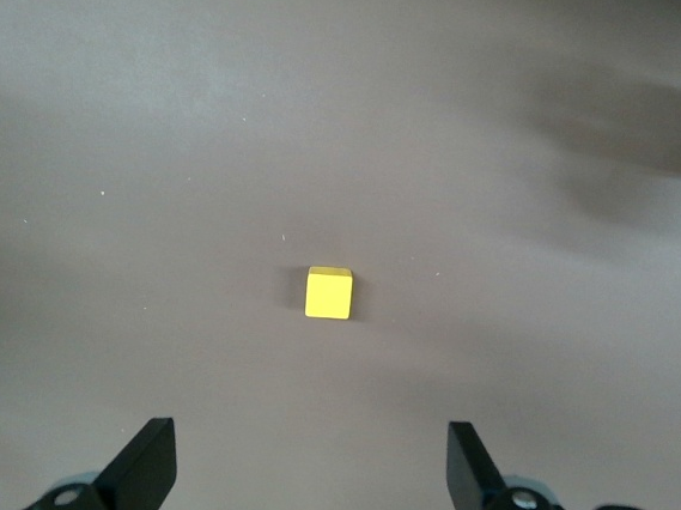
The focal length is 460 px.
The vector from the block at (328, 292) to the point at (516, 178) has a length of 261 millimeters.
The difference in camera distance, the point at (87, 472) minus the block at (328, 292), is 92 millimeters.
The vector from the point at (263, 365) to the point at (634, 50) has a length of 579 millimeters.
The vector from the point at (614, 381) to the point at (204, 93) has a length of 622 millimeters.
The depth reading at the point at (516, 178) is 550 millimeters.
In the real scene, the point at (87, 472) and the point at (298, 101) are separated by 558 millimeters, point to point.
